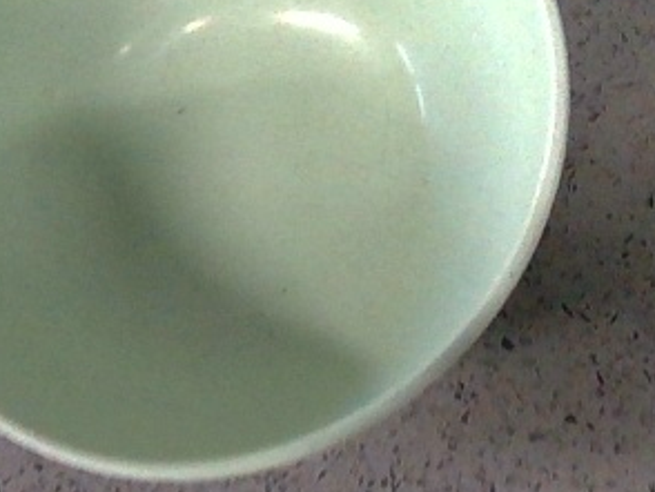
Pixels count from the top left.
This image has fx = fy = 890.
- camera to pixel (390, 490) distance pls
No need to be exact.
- 20 cm.
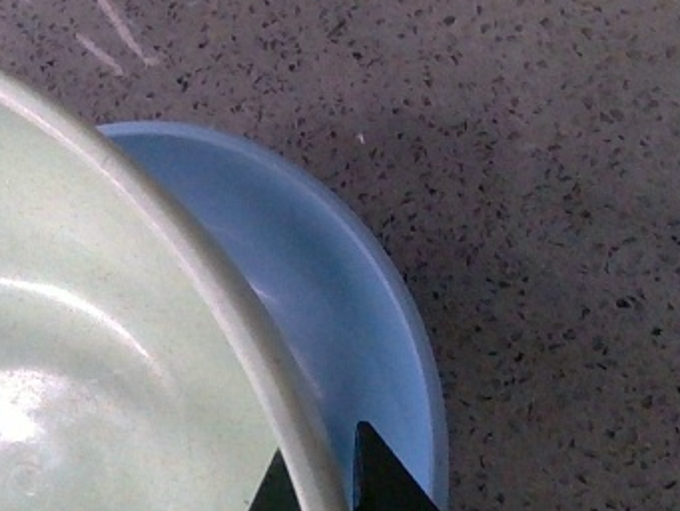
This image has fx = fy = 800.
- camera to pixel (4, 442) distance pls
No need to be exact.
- 13 cm.
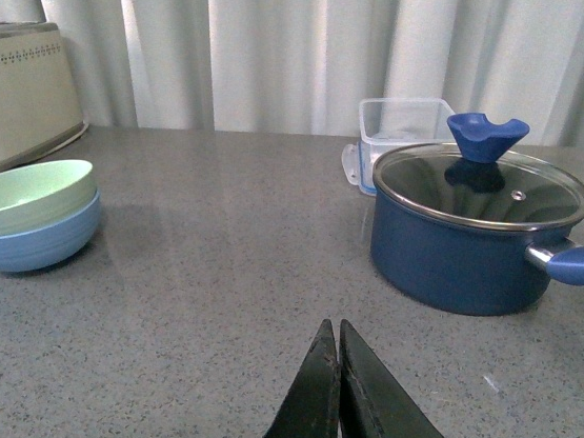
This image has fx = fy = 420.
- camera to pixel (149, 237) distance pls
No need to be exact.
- 45 cm.
